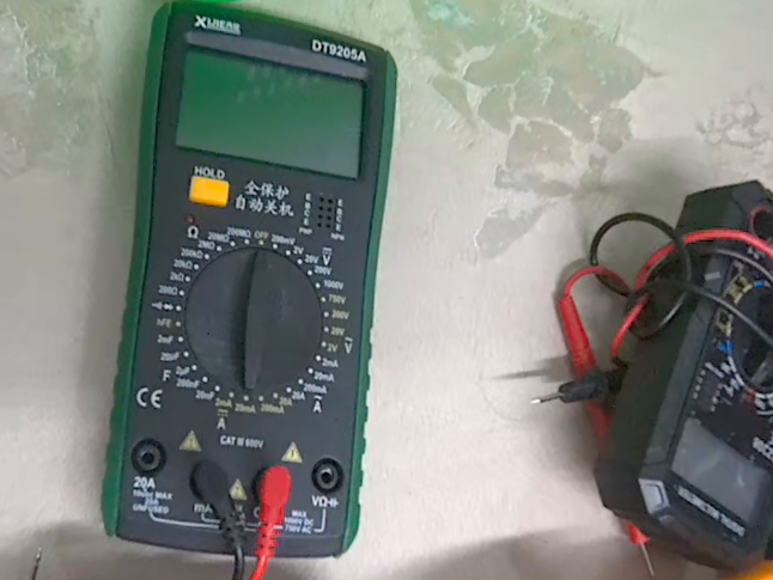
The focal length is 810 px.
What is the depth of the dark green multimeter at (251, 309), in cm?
25.0
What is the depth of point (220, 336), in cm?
24.8
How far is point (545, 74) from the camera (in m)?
0.323
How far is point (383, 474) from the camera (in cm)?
27.6
